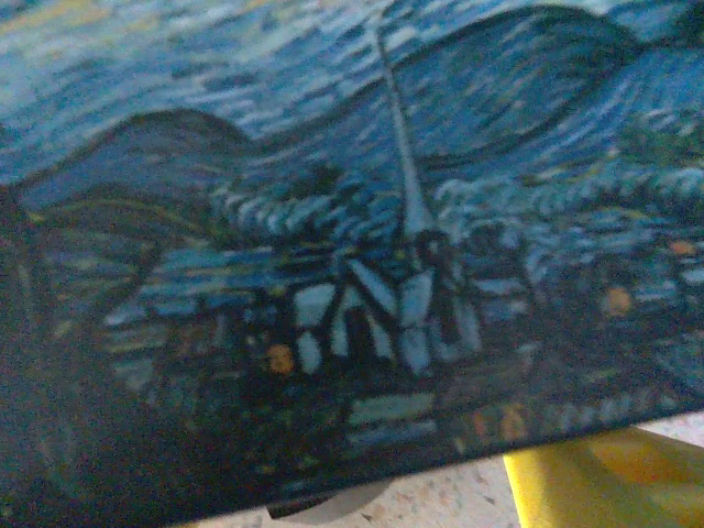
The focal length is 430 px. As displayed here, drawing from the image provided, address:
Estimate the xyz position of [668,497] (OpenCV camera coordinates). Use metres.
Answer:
(0.043, 0.032, 0.057)

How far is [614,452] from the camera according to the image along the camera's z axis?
69mm

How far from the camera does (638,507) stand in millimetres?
54

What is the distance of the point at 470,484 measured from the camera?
0.116m

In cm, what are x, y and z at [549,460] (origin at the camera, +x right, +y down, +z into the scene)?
(3.3, 3.3, 7.1)

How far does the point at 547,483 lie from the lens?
7.3 cm

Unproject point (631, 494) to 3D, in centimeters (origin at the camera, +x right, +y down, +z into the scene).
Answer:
(3.7, 3.1, 5.6)

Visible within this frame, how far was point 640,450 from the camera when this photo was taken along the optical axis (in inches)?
2.73

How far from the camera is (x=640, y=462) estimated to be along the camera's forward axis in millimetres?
69

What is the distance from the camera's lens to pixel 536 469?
77 mm

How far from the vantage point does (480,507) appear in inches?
4.58

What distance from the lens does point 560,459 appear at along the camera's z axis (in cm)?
6.8
